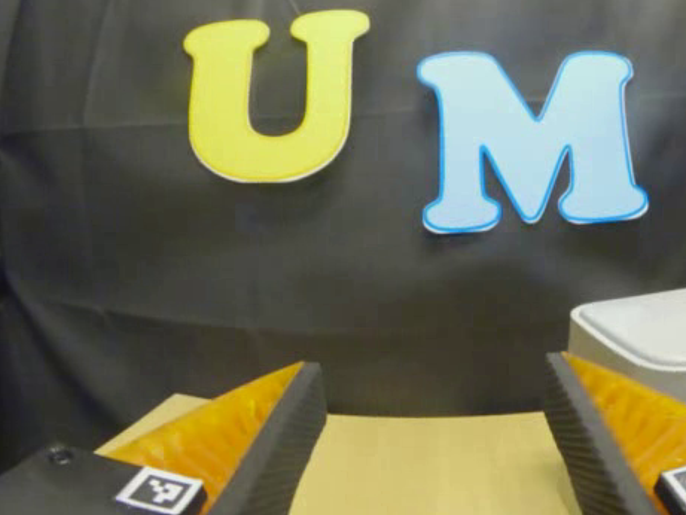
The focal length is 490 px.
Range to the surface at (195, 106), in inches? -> About 27.5in.
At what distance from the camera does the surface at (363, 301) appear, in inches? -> About 28.9in.
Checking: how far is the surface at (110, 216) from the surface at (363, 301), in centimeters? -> About 47.6cm.
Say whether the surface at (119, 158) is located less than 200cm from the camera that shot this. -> Yep.
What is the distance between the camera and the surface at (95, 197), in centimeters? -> About 78.8cm.
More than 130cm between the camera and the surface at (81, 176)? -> Nope.
